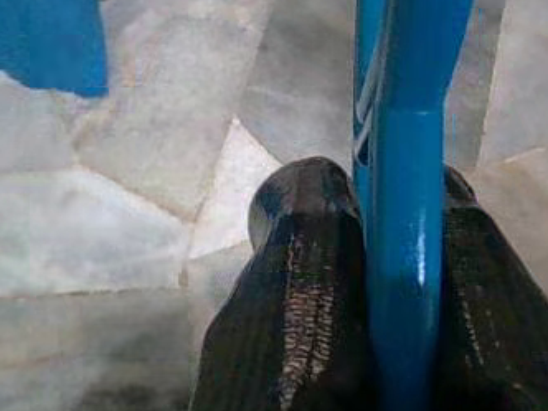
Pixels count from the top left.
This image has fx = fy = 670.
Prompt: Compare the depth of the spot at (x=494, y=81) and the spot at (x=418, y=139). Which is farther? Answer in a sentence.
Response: Given the spot at (x=494, y=81) and the spot at (x=418, y=139), the farther one from the lens is the spot at (x=494, y=81).

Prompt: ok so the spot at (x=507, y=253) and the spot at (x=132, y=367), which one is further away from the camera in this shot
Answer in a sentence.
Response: Between the spot at (x=507, y=253) and the spot at (x=132, y=367), the object deeper in the scene is the spot at (x=132, y=367).

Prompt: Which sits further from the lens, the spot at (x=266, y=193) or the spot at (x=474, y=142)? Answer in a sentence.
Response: Comparing how far the spot at (x=474, y=142) and the spot at (x=266, y=193) are from the camera, the farther is the spot at (x=474, y=142).

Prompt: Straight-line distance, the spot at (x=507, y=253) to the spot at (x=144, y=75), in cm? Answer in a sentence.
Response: Taking depth into account, the spot at (x=507, y=253) and the spot at (x=144, y=75) are 81.2 cm apart.

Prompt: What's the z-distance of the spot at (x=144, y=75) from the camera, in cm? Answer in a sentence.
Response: The spot at (x=144, y=75) has a depth from the camera of 84.1 cm.

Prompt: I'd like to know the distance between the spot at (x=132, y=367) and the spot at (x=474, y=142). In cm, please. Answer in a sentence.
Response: The direct distance between the spot at (x=132, y=367) and the spot at (x=474, y=142) works out to 47.3 cm.

